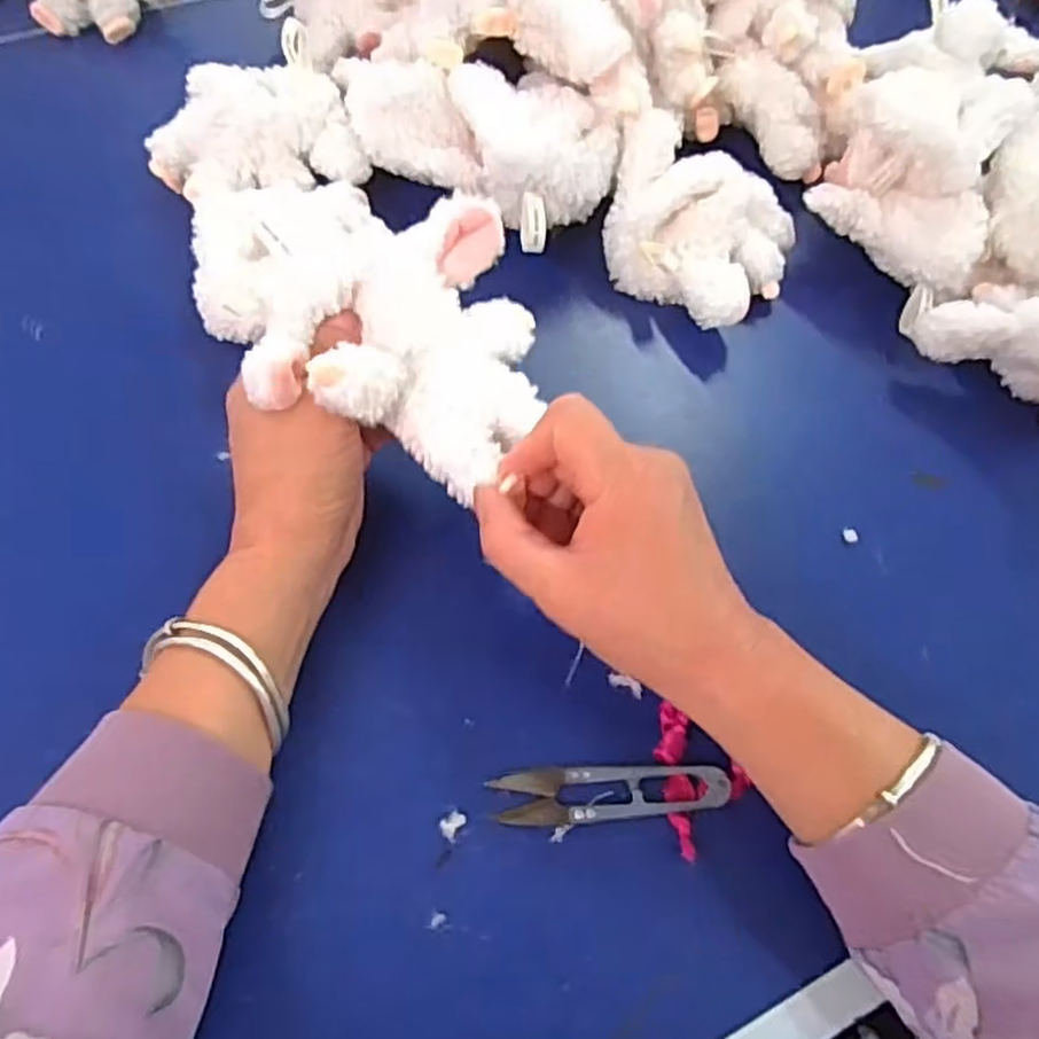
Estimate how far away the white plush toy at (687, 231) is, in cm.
47.5
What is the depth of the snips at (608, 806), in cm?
35.4
